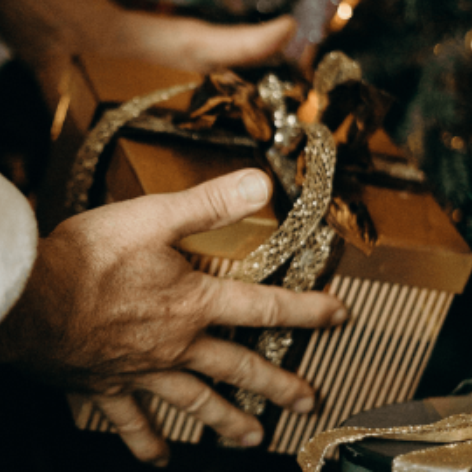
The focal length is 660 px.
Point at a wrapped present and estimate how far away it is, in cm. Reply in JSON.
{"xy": [357, 271], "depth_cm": 35.8}
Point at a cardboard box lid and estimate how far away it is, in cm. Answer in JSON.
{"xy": [390, 212], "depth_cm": 37.4}
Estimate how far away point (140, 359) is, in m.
0.348
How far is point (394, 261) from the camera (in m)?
0.353
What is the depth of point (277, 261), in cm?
35.0
